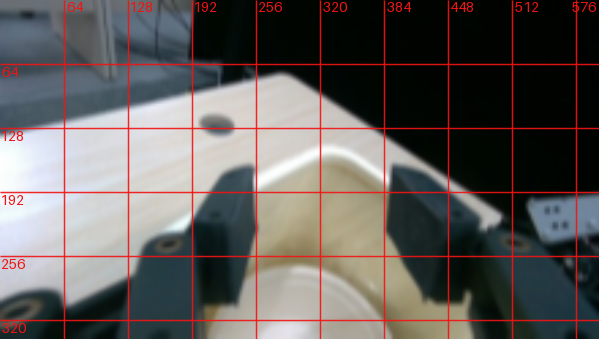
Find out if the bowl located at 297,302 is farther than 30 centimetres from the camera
nope
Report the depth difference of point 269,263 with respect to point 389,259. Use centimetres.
Approximately 3.4 centimetres.
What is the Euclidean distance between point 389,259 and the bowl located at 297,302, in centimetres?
That's roughly 8.0 centimetres.
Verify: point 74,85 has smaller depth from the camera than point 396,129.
nope
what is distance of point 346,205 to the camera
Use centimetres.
22.8 centimetres, roughly.
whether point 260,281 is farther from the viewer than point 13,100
nope
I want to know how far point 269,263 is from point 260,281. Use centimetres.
About 2.6 centimetres, straight-line.
